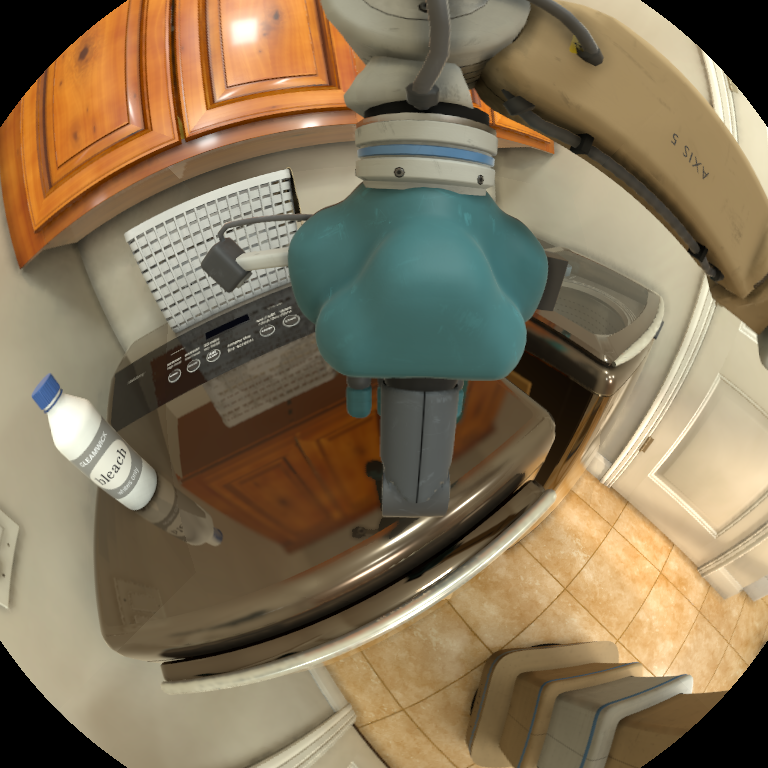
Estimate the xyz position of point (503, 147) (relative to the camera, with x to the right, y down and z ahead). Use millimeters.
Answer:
(528, -1044, 833)

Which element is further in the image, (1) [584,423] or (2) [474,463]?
(1) [584,423]

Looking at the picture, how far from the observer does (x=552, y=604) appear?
75.3 cm

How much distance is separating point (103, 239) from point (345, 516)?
0.950m

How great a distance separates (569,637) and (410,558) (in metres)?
1.203

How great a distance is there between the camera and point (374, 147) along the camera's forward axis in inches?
2.93

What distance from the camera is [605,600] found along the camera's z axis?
670 mm

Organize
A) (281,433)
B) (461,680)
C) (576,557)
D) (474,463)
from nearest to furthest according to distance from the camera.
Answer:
(474,463) < (281,433) < (461,680) < (576,557)

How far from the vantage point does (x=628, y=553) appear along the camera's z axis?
0.787m

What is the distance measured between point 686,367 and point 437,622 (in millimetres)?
1373

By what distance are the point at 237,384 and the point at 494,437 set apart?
0.378m

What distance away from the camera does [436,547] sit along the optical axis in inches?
9.67

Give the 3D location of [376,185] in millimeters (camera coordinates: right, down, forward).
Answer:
(-3, -76, 87)

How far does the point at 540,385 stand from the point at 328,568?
1.749ft

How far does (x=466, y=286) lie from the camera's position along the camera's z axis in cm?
7.8

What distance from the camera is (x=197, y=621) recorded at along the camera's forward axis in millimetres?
155

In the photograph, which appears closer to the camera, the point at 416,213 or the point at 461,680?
the point at 416,213

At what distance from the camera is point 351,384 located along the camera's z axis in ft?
0.805

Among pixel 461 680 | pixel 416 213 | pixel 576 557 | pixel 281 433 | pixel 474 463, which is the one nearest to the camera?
pixel 416 213

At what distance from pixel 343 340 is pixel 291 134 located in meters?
0.706

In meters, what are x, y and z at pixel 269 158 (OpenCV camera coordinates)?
(-0.336, -0.662, 0.579)

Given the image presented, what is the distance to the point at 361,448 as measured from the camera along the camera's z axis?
301mm

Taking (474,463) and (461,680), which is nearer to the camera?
(474,463)
